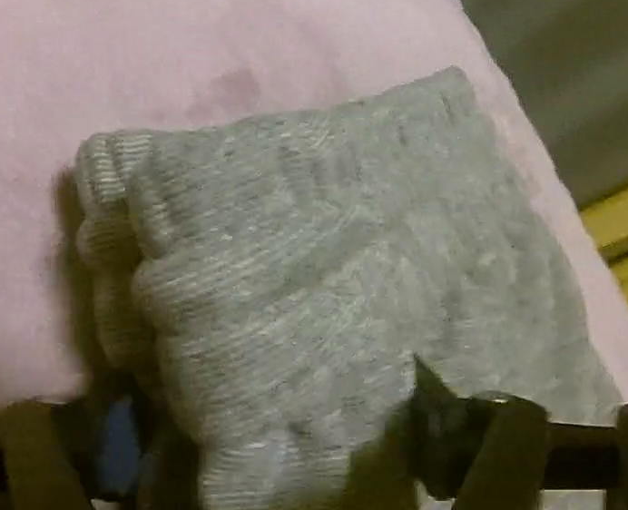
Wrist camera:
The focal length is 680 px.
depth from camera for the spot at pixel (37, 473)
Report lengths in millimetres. 79 millimetres.
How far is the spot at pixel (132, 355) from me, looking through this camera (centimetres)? I'd say 13.6 centimetres.
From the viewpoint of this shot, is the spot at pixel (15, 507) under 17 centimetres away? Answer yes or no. yes
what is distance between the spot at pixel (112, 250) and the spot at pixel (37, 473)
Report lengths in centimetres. They're about 6.6 centimetres apart.
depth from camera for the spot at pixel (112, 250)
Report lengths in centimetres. The spot at pixel (112, 250) sits about 13.8 centimetres away.
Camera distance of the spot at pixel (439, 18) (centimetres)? 41.0 centimetres or so.
